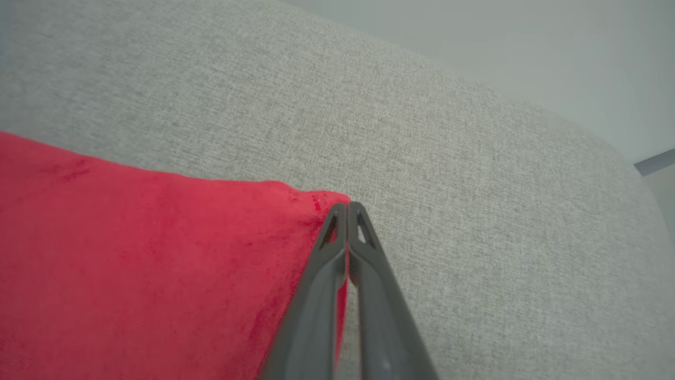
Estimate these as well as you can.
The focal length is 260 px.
the spot at pixel 146,317 range from camera ... 9.3 cm
camera range to the spot at pixel 86,360 ... 8.5 cm
est. distance the spot at pixel 77,309 to the spot at pixel 50,331 ... 1.0 cm
the spot at pixel 50,331 z-depth ... 8.5 cm
foreground pick, the spot at pixel 559,281 vs the spot at pixel 77,309 ... The spot at pixel 77,309
the spot at pixel 537,246 range from camera ... 15.1 cm
